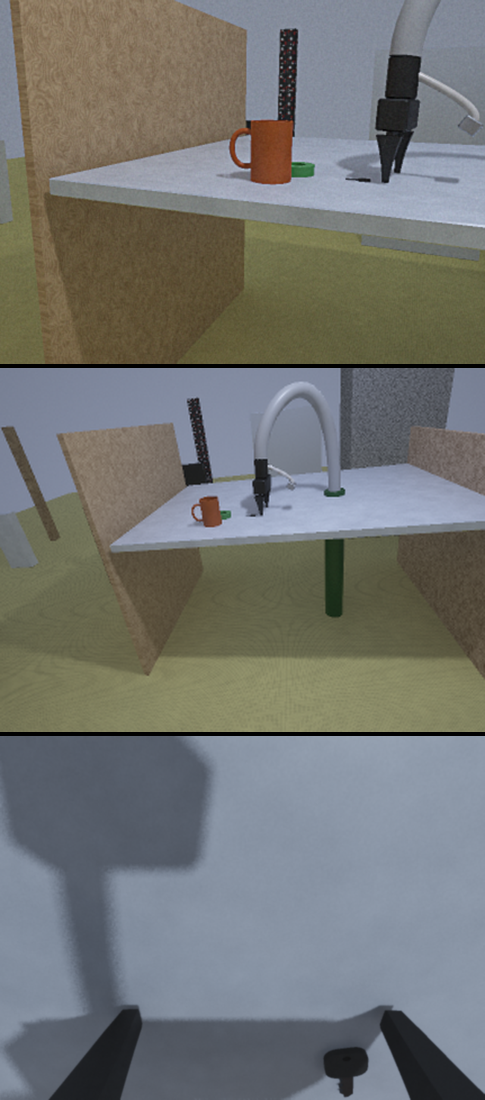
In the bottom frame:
[request] Identify whichever of the key at x=345, y=1066 and point x=54, y=984 lies farther from the camera.
[reply] The key at x=345, y=1066
[request] Need depth of point x=37, y=892 from the camera. Don't use digits.
[reply] Ten centimetres
[request] depth of point x=146, y=943
Don't use digits.
[reply] Eleven centimetres
